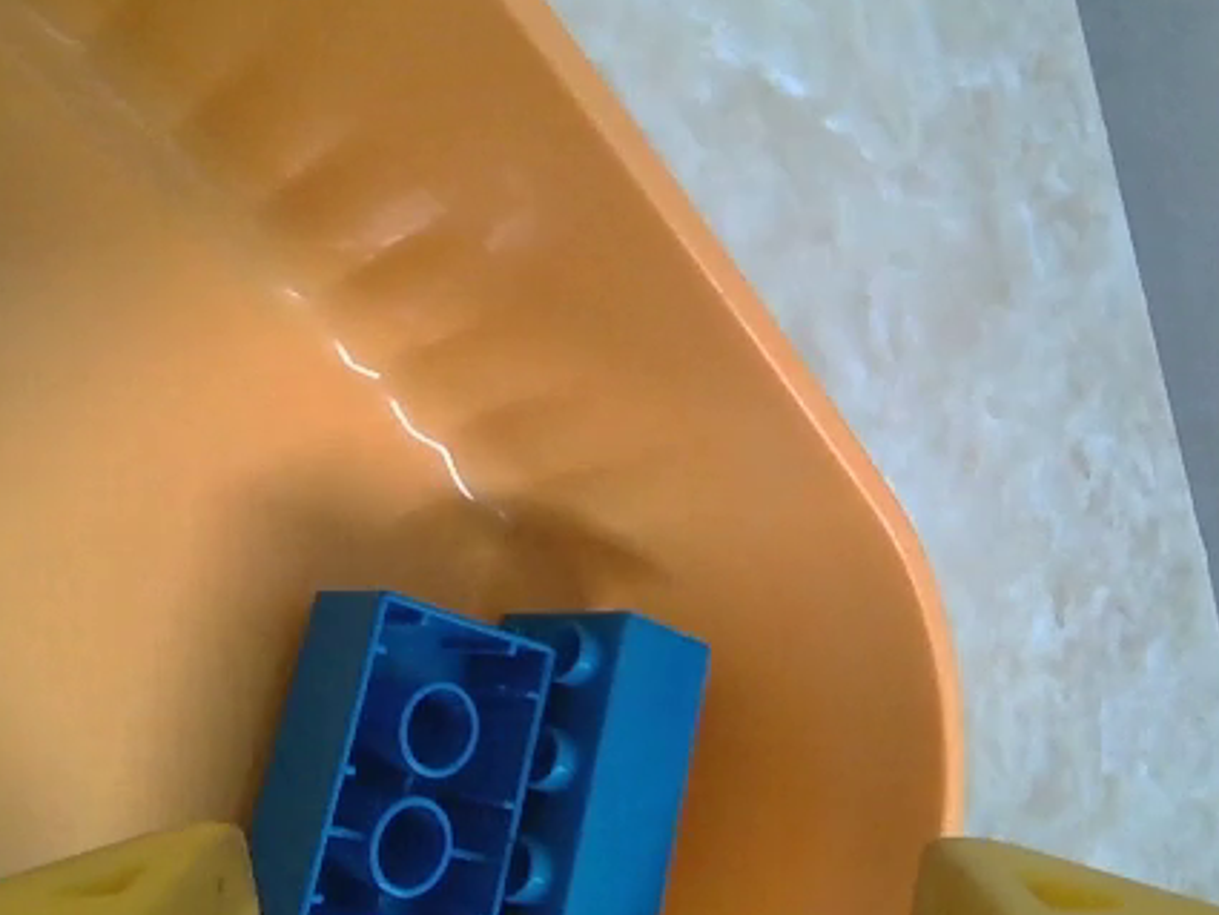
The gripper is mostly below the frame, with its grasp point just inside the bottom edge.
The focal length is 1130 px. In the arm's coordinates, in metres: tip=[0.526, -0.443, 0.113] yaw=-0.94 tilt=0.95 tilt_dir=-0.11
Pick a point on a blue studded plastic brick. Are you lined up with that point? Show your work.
Blue studded plastic brick: pixel (411, 882)
Spot straight below the gripper: (166, 805)
Offset right in the picture ~ 0.026 m
Offset up in the picture ~ -0.010 m
Picture right, in the arm's axes = (cos(yaw), sin(yaw)) = (cos(-0.94), sin(-0.94)) = (0.590, -0.808)
Picture up, in the arm's axes = (-sin(yaw), cos(yaw)) = (0.808, 0.590)
Move = offset right * picture right + offset up * picture up = 0.026 * (0.590, -0.808) + (-0.010) * (0.808, 0.590) = (0.007, -0.027) m
New position = tip + move = (0.526, -0.443) + (0.007, -0.027) = (0.533, -0.470) m
Length of the move = sqrt(0.007**2 + (-0.027)**2) = 0.028 m
Lined up (within 0.02 m)? 0.028 >= 0.02, so no
